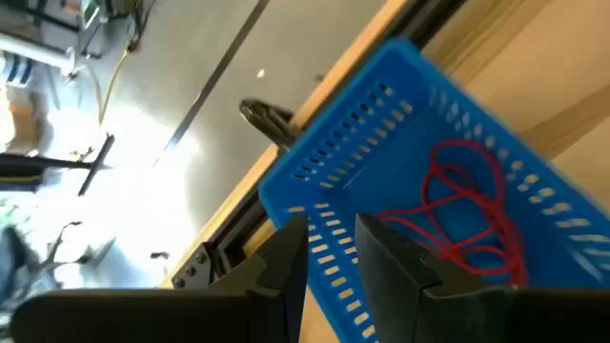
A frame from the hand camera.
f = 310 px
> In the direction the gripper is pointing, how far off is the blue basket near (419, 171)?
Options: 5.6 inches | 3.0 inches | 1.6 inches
3.0 inches
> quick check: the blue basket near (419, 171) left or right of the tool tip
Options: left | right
right
